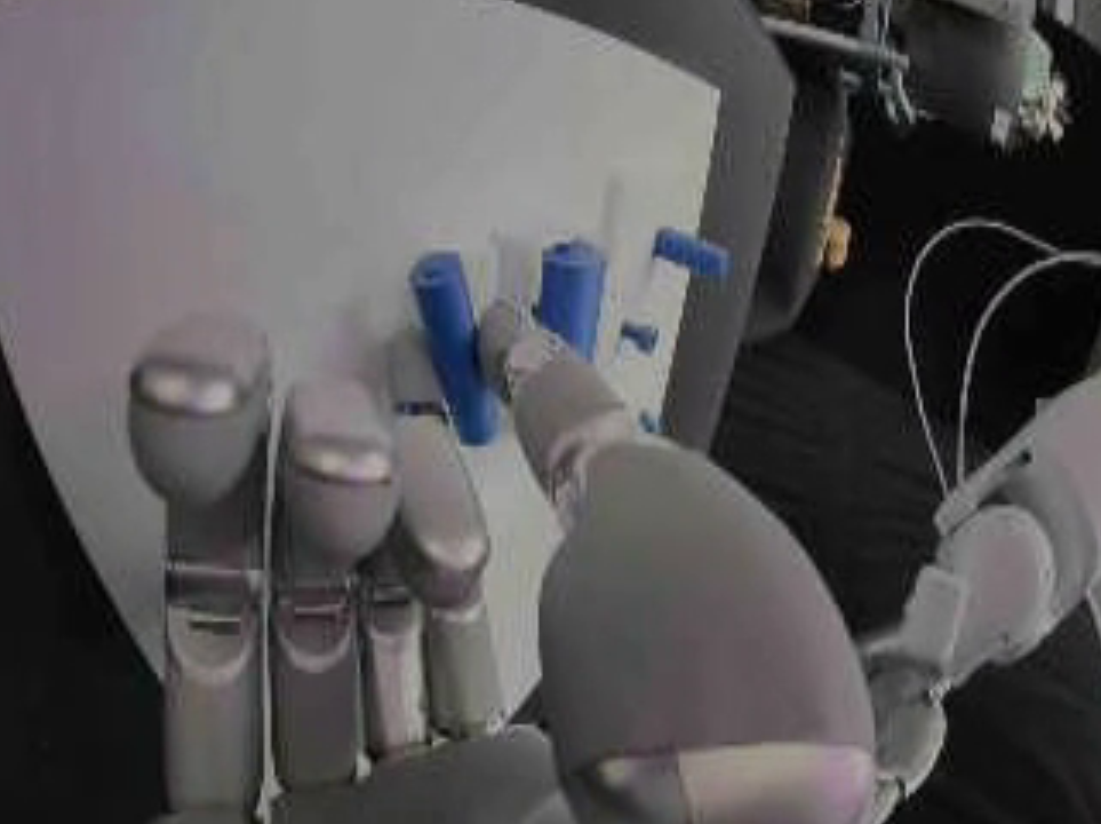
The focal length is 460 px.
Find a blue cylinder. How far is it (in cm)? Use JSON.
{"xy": [437, 279], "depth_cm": 11.9}
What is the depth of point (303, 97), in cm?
8.7
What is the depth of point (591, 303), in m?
0.156
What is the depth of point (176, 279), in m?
0.081
